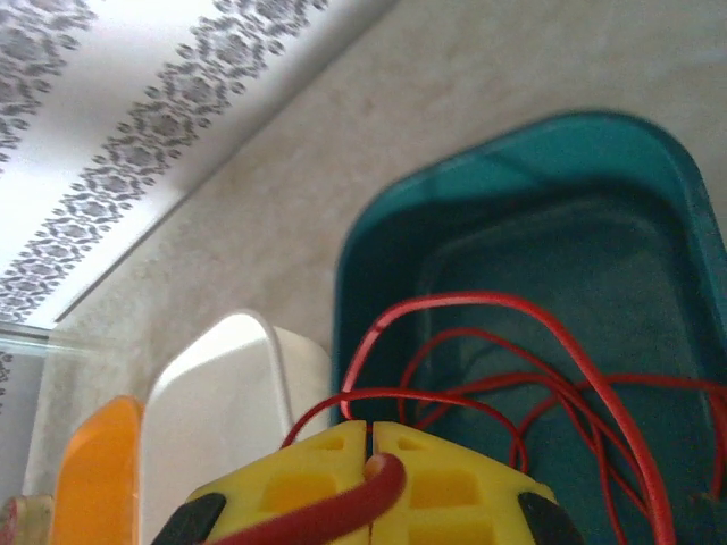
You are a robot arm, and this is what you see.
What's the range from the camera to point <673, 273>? Approx. 0.192 metres.
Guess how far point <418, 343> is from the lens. Approx. 0.265 metres.
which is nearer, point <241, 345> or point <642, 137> Point <642, 137>.
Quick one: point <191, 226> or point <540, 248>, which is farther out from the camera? Point <191, 226>.
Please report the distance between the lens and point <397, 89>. Approx. 0.351 metres.
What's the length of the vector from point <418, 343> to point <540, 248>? Approx. 0.087 metres.
